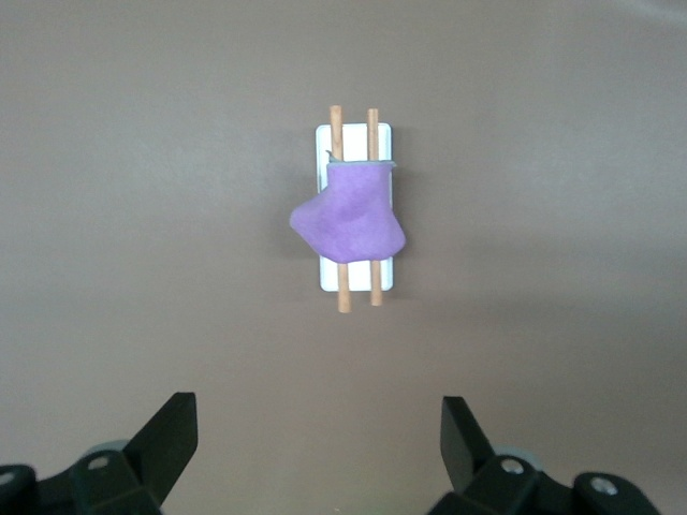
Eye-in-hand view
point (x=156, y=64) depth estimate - 23 in
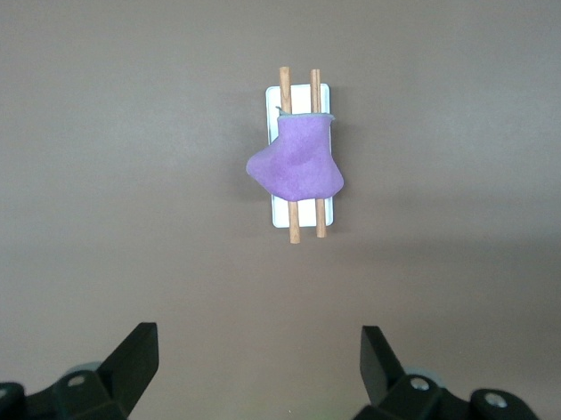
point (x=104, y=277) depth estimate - 26 in
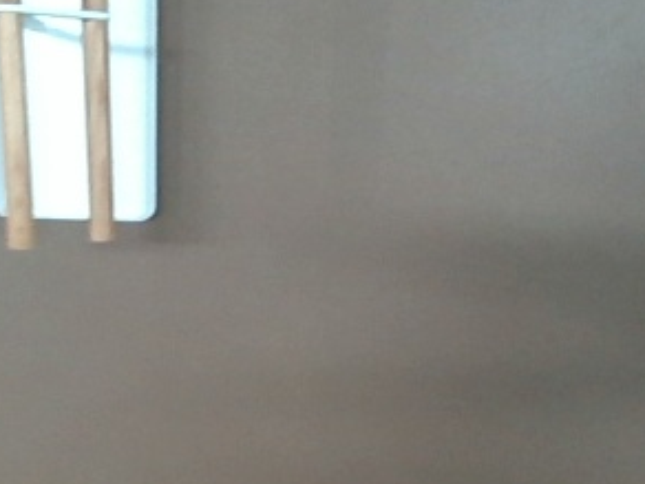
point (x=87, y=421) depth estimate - 24 in
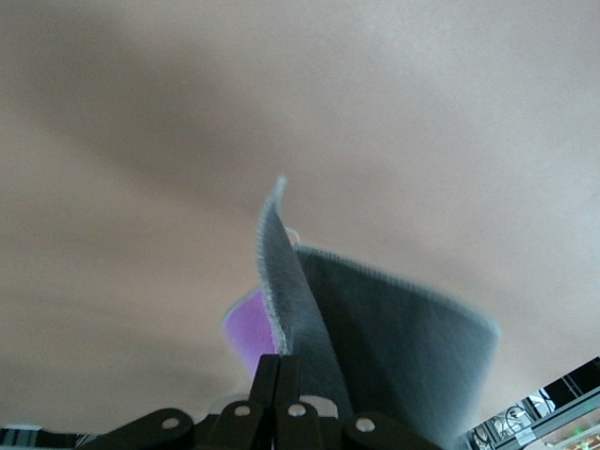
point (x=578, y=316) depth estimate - 38 in
